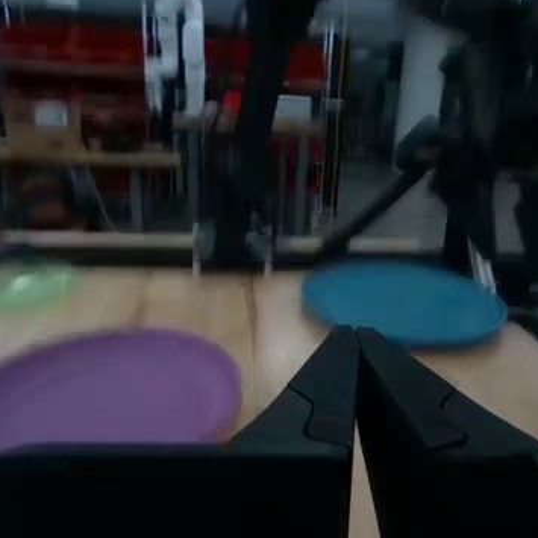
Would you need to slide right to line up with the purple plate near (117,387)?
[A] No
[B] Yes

A

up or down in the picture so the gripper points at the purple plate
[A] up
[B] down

B

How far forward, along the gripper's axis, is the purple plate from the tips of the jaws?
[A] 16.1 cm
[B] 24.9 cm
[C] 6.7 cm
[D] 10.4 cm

B

